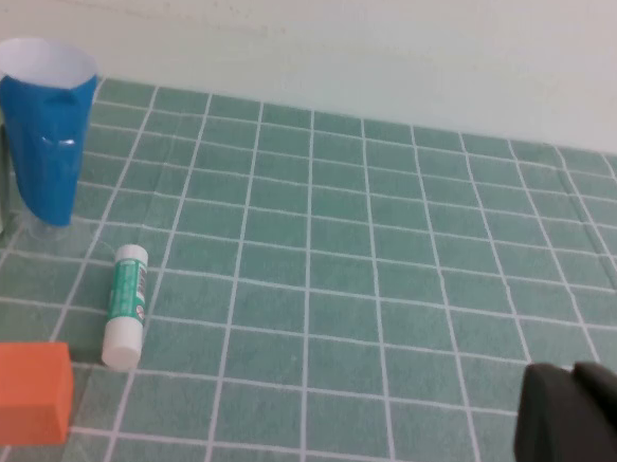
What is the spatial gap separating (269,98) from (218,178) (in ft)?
0.477

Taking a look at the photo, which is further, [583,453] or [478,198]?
[478,198]

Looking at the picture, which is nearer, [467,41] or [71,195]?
[71,195]

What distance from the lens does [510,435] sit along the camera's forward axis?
1.225 ft

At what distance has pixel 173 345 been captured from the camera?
1.248ft

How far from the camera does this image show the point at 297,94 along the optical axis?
24.63 inches

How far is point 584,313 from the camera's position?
46.7 cm

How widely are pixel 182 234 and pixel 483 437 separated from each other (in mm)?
240

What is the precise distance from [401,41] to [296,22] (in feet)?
0.321

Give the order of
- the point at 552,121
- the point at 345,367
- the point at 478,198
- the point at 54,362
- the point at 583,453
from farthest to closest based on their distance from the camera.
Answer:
the point at 552,121 → the point at 478,198 → the point at 345,367 → the point at 54,362 → the point at 583,453

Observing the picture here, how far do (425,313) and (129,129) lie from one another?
0.296 metres

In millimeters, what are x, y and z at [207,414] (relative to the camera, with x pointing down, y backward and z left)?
(100, -349, 55)

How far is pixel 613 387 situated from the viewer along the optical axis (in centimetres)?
10.1

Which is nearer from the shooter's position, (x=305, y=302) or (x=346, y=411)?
(x=346, y=411)

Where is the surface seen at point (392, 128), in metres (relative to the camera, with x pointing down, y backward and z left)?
(-0.101, -0.627, -0.082)

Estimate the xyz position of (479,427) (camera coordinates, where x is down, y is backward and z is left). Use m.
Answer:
(0.114, -0.373, -0.099)

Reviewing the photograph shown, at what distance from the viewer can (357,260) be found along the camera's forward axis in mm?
469

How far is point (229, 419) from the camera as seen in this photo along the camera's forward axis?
34.8cm

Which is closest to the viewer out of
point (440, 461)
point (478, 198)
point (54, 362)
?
point (54, 362)

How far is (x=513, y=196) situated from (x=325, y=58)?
0.214m

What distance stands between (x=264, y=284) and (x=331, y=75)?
0.264 m

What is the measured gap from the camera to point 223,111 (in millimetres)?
599

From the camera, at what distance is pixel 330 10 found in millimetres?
573
